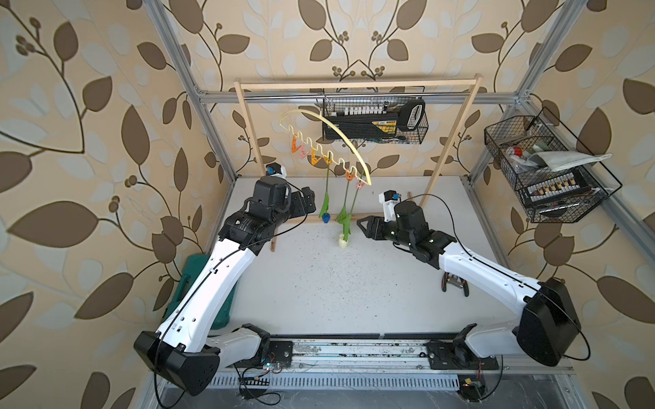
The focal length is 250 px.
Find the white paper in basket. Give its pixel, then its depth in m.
(554, 161), 0.639 m
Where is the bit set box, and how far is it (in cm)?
(570, 183), 66.3 cm
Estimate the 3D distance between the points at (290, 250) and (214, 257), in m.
0.552
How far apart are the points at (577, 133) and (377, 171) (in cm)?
71.9
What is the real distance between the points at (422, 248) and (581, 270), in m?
0.518
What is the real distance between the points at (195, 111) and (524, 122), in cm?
124.1
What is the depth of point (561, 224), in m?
0.779
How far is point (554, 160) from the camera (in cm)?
64.2
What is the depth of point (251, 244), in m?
0.453
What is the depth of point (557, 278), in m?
0.797
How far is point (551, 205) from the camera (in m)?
0.728
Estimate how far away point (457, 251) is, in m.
0.556
